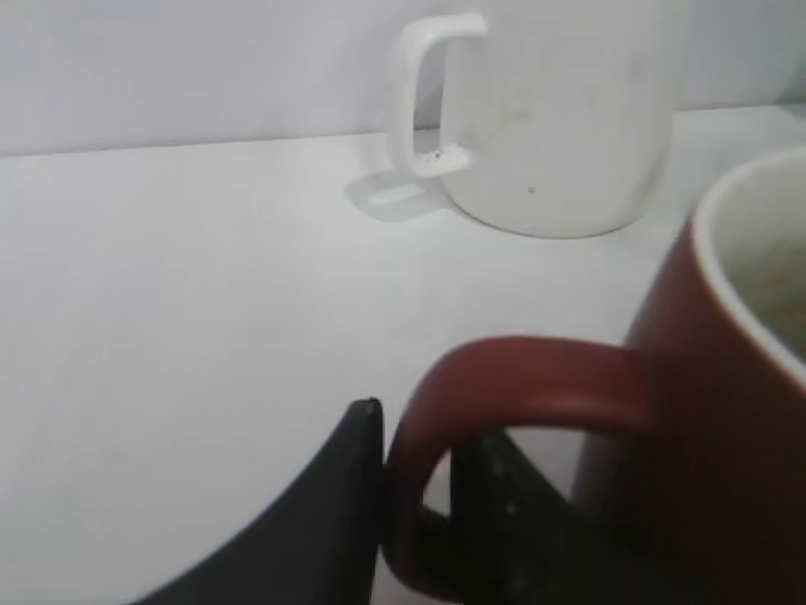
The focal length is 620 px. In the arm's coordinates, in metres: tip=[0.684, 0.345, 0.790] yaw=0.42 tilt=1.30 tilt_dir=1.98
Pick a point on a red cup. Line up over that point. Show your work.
Red cup: at (718, 417)
Where the gripper would land: (413, 533)
Offset right in the picture ≈ 0.034 m
Offset up in the picture ≈ -0.025 m, after correcting for the viewing angle (in raw pixels, the point is above the landing spot)
Picture right, in the arm's axes = (cos(yaw), sin(yaw)) = (cos(0.42), sin(0.42)) = (0.913, 0.408)
Picture up, in the arm's axes = (-sin(yaw), cos(yaw)) = (-0.408, 0.913)
Move = offset right × picture right + offset up × picture up = 0.034 × (0.913, 0.408) + (-0.025) × (-0.408, 0.913) = (0.041, -0.009) m
Target = tip + move = (0.684, 0.345) + (0.041, -0.009) = (0.725, 0.336) m
Distance to move = √(0.041² + (-0.009)²) = 0.042 m
Lined up to begin with (within 0.02 m)? 0.042 ≥ 0.02, so no
